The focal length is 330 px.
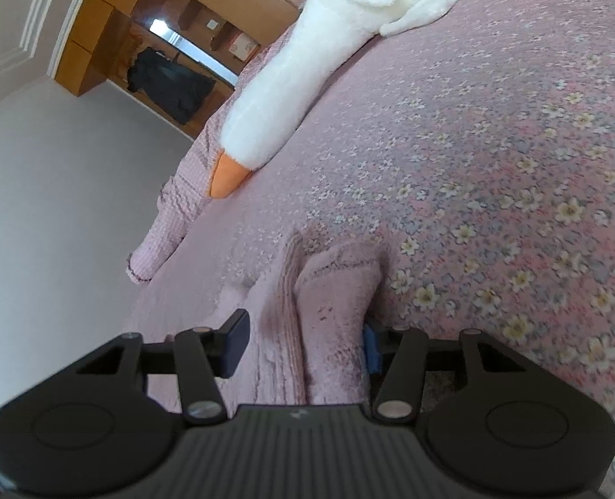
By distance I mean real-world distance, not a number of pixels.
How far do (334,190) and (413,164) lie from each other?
0.287 feet

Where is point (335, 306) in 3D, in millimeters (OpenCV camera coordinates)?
(12, 23, 131)

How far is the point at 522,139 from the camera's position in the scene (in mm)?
126

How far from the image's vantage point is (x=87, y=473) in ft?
0.111

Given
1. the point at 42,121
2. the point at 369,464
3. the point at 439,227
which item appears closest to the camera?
the point at 369,464

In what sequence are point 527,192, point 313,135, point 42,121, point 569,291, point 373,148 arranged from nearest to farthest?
point 569,291 < point 527,192 < point 373,148 < point 313,135 < point 42,121

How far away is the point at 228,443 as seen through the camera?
0.160ft

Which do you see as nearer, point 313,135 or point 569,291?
point 569,291

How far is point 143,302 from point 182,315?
1.997 feet

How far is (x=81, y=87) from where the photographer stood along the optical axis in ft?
8.148

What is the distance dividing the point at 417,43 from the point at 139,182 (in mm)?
2916

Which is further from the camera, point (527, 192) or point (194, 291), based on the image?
point (194, 291)

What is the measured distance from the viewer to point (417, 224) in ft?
0.522

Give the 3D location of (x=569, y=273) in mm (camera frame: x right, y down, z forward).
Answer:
(87, 9, 82)

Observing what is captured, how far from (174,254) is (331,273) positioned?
2.898ft

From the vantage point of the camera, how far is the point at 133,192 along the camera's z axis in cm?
257.0

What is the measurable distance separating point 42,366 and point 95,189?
1539 millimetres

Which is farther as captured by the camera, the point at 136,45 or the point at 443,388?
the point at 136,45

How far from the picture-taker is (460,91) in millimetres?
194

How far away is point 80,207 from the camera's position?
2.147m

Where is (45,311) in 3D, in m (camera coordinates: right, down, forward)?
(-1.762, 0.441, 1.629)

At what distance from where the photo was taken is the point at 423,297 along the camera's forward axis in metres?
0.132
